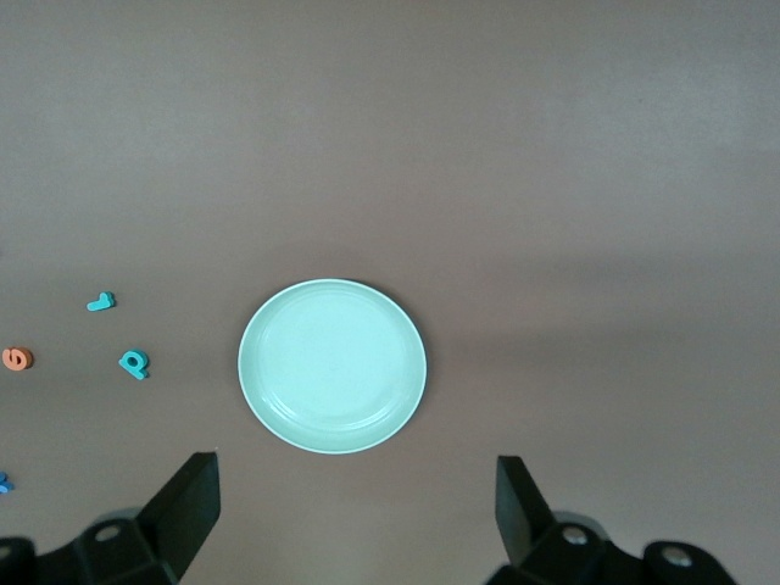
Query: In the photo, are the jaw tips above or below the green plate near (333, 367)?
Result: below
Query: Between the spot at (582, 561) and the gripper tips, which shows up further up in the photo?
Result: the gripper tips
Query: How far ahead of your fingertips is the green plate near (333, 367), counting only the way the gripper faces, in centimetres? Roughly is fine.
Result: 35
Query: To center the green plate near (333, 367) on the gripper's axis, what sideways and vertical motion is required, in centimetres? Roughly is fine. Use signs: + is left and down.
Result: 5, 6
